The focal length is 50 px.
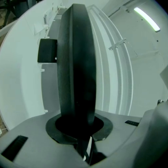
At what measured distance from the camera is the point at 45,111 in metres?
0.556

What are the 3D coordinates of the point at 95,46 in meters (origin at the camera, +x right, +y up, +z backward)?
(0.334, 1.001, -1.129)

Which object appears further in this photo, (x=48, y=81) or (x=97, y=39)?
(x=97, y=39)

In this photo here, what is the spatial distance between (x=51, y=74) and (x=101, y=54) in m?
1.185

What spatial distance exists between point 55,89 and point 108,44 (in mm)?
1468

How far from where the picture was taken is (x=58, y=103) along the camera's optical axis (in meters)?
0.644

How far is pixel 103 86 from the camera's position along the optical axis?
3.646 ft

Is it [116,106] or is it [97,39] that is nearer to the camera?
[116,106]

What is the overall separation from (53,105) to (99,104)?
0.964 m

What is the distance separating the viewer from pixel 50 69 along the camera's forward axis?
593 mm

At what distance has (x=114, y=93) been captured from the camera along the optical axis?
3.214ft

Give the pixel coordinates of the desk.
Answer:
(15, 82)

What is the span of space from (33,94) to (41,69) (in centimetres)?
36.8

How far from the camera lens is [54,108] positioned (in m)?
0.620

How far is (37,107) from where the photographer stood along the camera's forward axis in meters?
0.393

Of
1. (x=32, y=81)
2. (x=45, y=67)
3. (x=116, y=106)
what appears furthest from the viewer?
(x=116, y=106)

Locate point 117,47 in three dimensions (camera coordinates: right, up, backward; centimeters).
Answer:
(71.6, 74.9, -79.8)

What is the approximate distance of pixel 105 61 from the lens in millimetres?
1058
